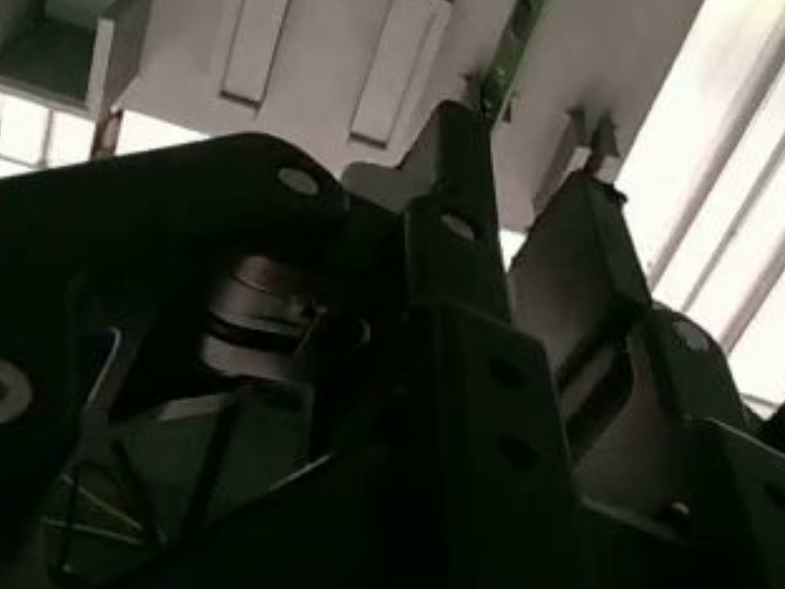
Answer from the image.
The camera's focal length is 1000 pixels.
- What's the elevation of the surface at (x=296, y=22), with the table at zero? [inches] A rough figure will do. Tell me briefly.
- Its height is 0 inches.
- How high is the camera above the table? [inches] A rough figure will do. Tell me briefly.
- It's 12 inches up.
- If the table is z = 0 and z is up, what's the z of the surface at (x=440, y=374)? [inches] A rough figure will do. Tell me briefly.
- It's 9 inches up.
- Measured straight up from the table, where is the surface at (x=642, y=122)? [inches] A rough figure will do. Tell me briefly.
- Its height is 0 inches.
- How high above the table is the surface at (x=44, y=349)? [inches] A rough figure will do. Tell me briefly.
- It's 10 inches up.
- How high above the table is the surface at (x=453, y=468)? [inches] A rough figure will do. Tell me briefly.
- It's 10 inches up.
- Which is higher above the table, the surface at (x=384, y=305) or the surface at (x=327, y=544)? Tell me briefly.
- The surface at (x=327, y=544) is higher.
